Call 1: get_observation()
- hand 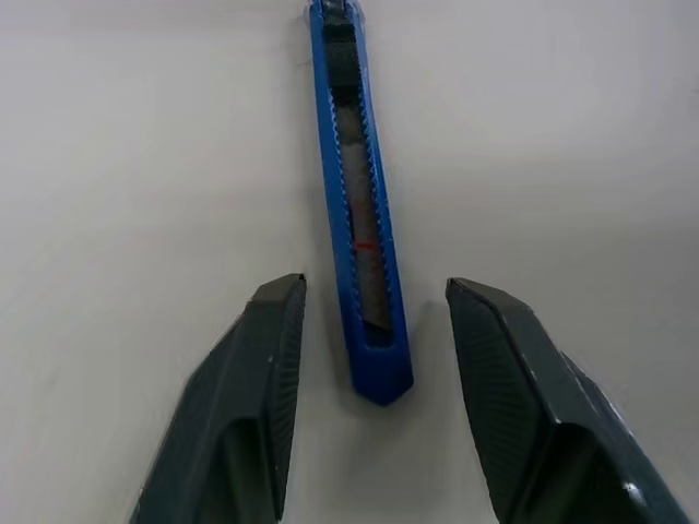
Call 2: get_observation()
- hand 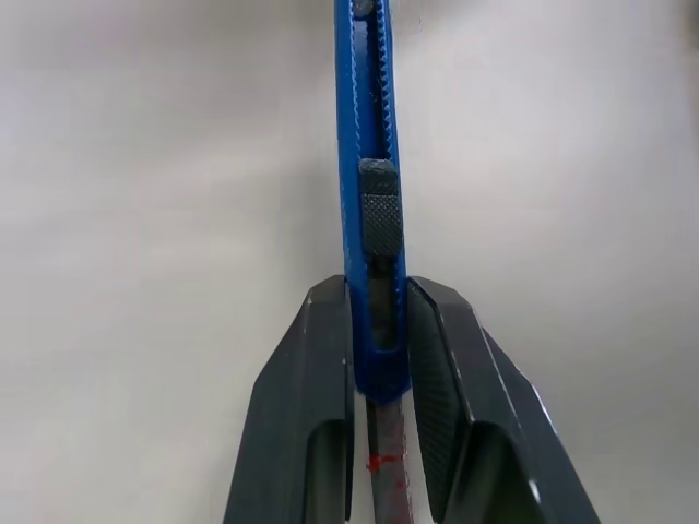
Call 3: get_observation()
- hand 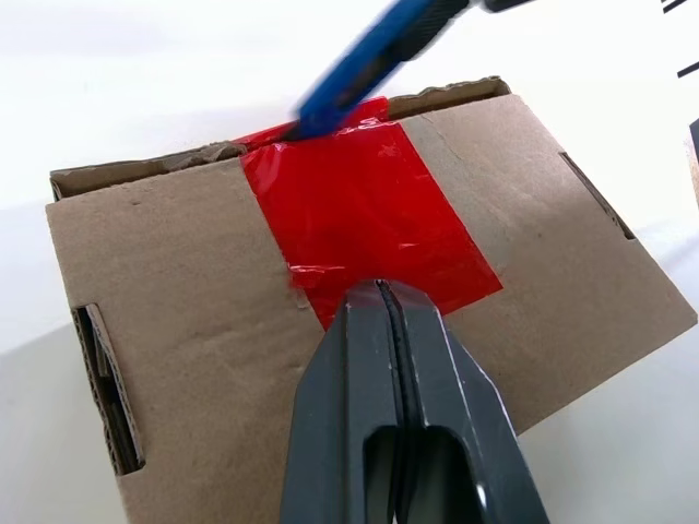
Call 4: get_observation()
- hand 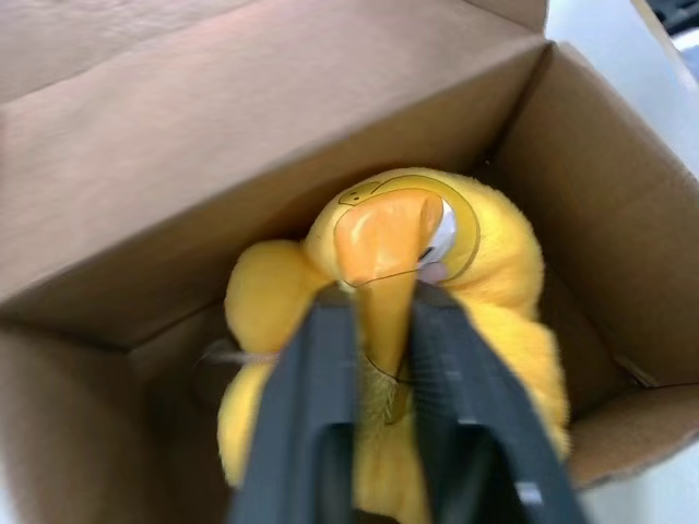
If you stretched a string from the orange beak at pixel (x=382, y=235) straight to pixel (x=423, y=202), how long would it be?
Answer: It comes to 1.2 centimeters.
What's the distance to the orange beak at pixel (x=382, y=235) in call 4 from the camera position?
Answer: Around 9.0 centimeters.
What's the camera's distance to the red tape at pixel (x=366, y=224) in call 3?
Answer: Looks like 12.1 centimeters.
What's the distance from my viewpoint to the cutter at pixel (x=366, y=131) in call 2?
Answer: The cutter at pixel (x=366, y=131) in call 2 sits about 9.6 centimeters away.
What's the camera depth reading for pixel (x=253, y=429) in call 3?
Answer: It's about 8.8 centimeters away.
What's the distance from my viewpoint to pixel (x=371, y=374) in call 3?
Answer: That's 6.3 centimeters.
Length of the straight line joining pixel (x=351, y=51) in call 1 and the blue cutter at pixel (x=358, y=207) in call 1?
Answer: Around 4.4 centimeters.
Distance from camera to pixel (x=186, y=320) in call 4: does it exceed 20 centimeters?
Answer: no
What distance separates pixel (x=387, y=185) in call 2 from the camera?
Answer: Approximately 9.1 centimeters.
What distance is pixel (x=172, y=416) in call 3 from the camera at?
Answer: It's about 8.7 centimeters away.
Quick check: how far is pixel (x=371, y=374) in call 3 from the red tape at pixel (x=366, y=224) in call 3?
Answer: I'd say 6.4 centimeters.
